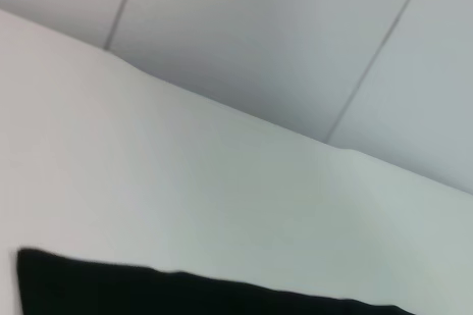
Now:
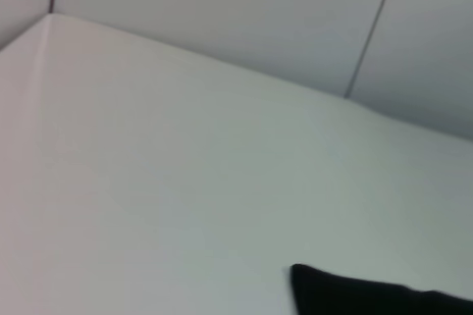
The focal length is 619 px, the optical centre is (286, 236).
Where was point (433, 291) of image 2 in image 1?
[180, 272]
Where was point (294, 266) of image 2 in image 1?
[21, 251]
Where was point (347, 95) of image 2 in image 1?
[106, 47]
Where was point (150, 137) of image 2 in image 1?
out of view
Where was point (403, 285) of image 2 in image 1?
[149, 267]
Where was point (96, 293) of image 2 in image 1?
out of view
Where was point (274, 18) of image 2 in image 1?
out of view
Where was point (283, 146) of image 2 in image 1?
[25, 103]
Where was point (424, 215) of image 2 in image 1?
[180, 188]
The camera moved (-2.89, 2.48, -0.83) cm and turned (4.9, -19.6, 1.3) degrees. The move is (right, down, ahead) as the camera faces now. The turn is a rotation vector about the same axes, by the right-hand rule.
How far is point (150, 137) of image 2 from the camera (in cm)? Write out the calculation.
In image 1: out of view, so can't triangulate
Depth ~ 53.2 cm
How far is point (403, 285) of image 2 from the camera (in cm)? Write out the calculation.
In image 1: (149, 267)
Lens distortion: small
With the camera's turn undone = (149, 267) rotated by (-4.9, 19.6, -1.3) degrees = (365, 321)
Disparity in x = 365 - 403 = -38 px
Pixels from centre = 365 - 286 = 79 px
Depth = (focal length * move right - pixels from centre * move ahead) / disparity = (619 * (-2.89) - 79 * (-0.83)) / (-38) = (-1788.91 - (-65.57)) / (-38) = -1723.34 / (-38) = 45.4 cm
